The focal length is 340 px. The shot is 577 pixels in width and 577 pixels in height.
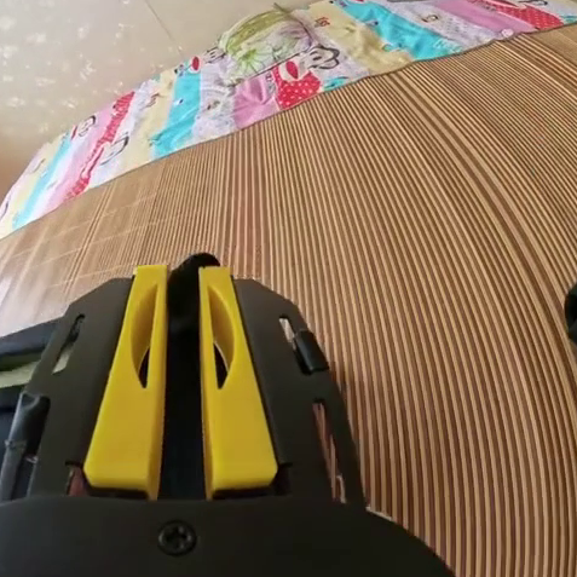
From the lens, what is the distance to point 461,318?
0.358m

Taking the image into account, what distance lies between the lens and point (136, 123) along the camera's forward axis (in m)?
1.059

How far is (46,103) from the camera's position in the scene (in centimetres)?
129.1

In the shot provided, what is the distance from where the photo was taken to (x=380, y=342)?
37.3 cm

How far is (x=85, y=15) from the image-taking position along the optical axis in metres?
1.018

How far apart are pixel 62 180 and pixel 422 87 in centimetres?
122.8

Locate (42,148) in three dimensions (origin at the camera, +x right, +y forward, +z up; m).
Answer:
(-1.317, 1.431, 0.803)

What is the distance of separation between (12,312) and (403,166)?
3.040ft

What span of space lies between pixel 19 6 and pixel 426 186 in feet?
6.000

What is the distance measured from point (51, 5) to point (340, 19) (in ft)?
4.150

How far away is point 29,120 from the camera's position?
133.6 cm

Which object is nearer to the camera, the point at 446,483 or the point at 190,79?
the point at 446,483

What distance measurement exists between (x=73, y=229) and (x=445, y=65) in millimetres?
1008

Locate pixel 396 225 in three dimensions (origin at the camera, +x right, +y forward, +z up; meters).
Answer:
(0.148, 0.454, 0.081)

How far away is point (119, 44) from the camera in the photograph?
1169mm

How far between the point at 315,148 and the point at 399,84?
26.2 cm

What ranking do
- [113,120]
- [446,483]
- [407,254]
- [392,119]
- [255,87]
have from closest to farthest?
[446,483]
[407,254]
[392,119]
[255,87]
[113,120]

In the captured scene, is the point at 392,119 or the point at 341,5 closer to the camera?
the point at 392,119

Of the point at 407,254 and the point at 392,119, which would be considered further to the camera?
the point at 392,119

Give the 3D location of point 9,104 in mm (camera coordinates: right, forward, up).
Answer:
(-1440, 1227, 1033)

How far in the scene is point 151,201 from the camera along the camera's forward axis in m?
0.699

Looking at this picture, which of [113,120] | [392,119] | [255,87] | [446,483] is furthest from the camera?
[113,120]

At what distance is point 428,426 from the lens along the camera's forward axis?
1.018 feet
